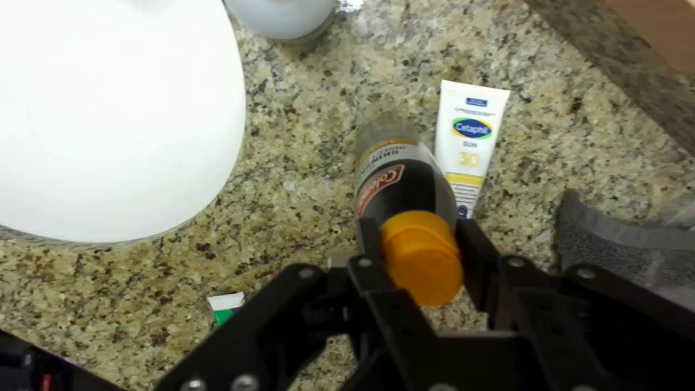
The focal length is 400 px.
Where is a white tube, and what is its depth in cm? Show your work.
Pixel: (471, 103)
Opposite edges: (435, 145), (492, 155)
Span in the image = sqrt((492 - 435)^2 + (155 - 145)^2) = 58 px
Physical span: about 5.2 cm
Distance = focal length * physical span / span in the image = 400 * 5.2 / 58 = 35.9 cm
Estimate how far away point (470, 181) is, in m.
0.35
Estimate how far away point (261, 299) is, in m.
0.11
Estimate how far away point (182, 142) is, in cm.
35.1
